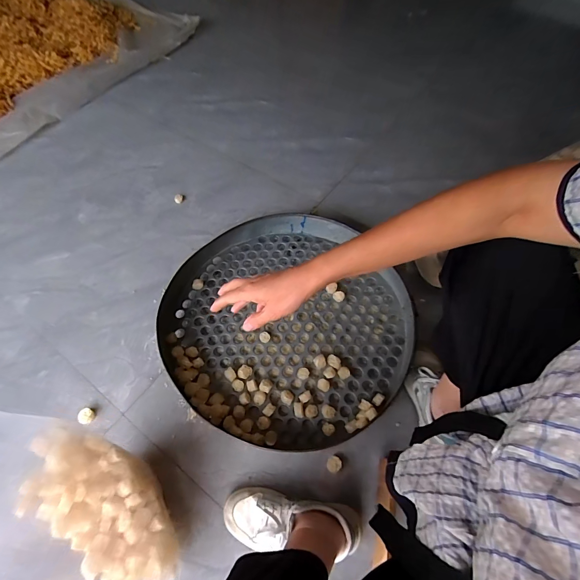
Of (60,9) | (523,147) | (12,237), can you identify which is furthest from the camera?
(60,9)

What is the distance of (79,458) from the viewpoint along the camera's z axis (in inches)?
20.18

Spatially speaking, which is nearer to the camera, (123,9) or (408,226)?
(408,226)

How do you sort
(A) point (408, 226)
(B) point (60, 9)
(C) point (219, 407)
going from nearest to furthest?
(A) point (408, 226), (C) point (219, 407), (B) point (60, 9)

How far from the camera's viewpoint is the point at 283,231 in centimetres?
94.9

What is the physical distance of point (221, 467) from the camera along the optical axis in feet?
2.21

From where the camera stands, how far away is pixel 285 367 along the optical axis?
764mm

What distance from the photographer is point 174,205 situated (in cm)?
102.4

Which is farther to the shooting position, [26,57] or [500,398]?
[26,57]

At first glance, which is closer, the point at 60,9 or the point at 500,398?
the point at 500,398

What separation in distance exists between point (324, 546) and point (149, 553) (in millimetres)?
279

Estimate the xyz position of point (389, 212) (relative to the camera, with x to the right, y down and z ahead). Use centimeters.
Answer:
(30.8, -24.1, 101.7)

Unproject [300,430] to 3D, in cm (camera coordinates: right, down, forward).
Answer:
(2.1, 29.5, 69.1)

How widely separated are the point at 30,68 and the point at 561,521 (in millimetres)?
1978

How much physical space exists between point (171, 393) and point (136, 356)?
0.13m

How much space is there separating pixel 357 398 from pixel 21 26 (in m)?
2.19

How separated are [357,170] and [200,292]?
0.66 m

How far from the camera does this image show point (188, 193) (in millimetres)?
1061

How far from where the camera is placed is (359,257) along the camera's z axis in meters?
0.37

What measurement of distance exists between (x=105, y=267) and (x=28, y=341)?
249 mm

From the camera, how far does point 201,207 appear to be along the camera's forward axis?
3.373ft

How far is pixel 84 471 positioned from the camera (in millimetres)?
513

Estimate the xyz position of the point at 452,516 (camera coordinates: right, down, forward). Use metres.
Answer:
(0.156, 0.218, 0.316)
